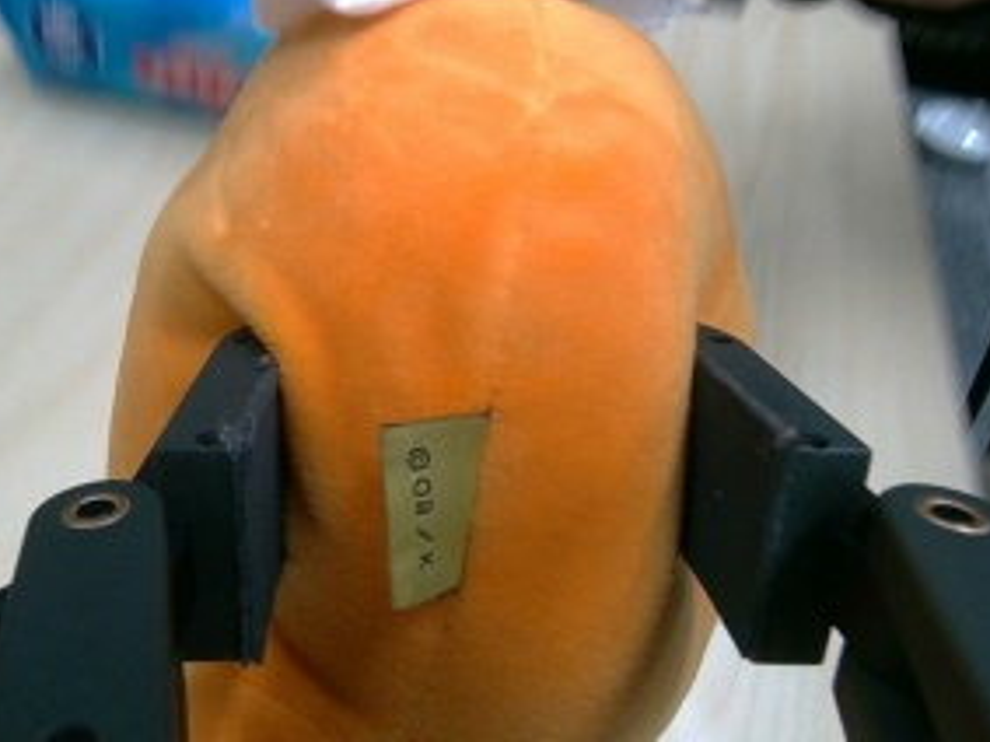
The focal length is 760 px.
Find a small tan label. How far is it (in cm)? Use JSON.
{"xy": [435, 509], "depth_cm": 7.7}
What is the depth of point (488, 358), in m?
0.075
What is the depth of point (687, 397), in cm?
8.1
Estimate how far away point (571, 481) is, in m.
0.076
